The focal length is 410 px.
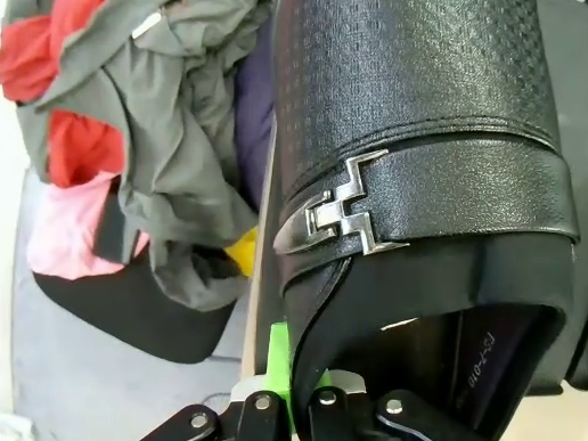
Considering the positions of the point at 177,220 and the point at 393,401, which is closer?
the point at 393,401

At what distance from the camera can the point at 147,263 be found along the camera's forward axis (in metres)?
0.76

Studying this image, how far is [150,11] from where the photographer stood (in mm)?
375

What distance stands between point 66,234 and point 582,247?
84.1 cm

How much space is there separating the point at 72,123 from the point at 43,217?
325 mm

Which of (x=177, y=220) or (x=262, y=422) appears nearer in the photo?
(x=262, y=422)

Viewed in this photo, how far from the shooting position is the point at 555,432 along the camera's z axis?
0.29 metres

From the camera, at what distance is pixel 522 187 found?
0.264ft

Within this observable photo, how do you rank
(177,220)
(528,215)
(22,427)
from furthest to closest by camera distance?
1. (22,427)
2. (177,220)
3. (528,215)

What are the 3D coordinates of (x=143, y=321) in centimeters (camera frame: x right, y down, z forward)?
(-29.6, 19.6, 75.5)

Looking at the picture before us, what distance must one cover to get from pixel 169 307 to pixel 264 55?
509 millimetres

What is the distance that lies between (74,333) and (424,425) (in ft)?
4.54

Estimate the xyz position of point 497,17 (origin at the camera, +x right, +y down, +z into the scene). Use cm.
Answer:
(5.0, -5.1, 8.5)

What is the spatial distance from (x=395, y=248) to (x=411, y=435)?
1.81 inches

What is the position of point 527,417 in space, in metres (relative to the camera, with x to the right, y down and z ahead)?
(0.203, 0.170, 0.290)

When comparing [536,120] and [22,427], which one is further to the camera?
[22,427]

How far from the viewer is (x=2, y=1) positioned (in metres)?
1.30

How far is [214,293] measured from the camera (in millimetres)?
684

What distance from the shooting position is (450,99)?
0.08 meters

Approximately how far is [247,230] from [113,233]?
12.65 inches

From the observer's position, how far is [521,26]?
0.286 ft

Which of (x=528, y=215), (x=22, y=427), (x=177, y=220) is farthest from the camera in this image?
(x=22, y=427)

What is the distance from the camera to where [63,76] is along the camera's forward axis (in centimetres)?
46.6
